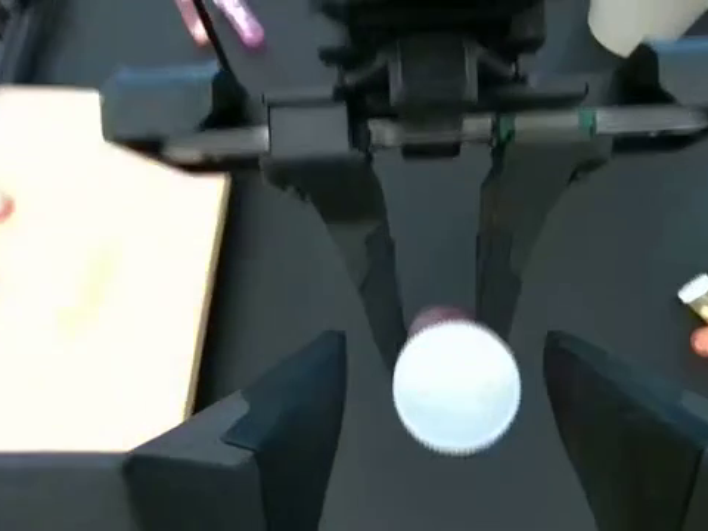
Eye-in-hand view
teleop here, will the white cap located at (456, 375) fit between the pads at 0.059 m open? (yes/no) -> Yes
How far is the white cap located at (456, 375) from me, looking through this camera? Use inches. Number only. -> 3.9
